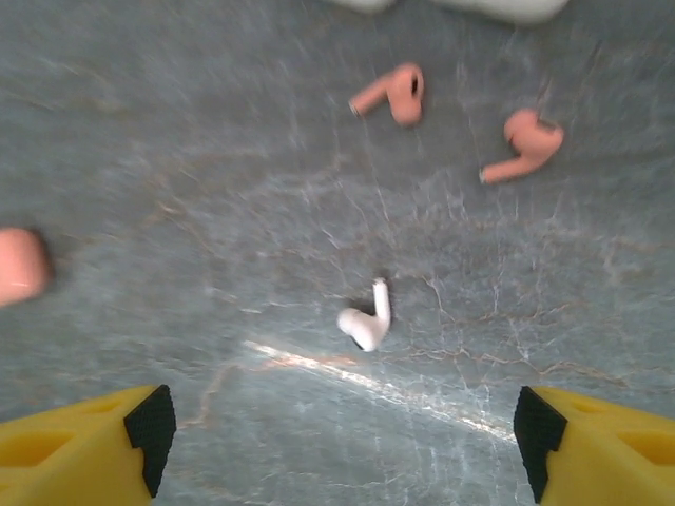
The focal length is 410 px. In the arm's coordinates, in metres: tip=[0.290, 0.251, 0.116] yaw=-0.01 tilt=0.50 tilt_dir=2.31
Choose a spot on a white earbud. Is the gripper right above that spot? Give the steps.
White earbud: at (366, 329)
Spot straight below the gripper: (418, 307)
Gap right in the image ≈ -0.022 m
Gap up in the image ≈ -0.009 m
Image right, in the arm's axes = (cos(yaw), sin(yaw)) = (cos(-0.01), sin(-0.01)) = (1.000, -0.010)
Image up, in the arm's axes = (-sin(yaw), cos(yaw)) = (0.010, 1.000)
Move = gap right × image right + gap up × image up = -0.022 × (1.000, -0.010) + (-0.009) × (0.010, 1.000) = (-0.022, -0.009) m
Target = tip + move = (0.290, 0.251) + (-0.022, -0.009) = (0.268, 0.242) m
Distance to move = √((-0.022)² + (-0.009)²) = 0.024 m
Lined up (within 0.02 m)? 0.024 ≥ 0.02, so no
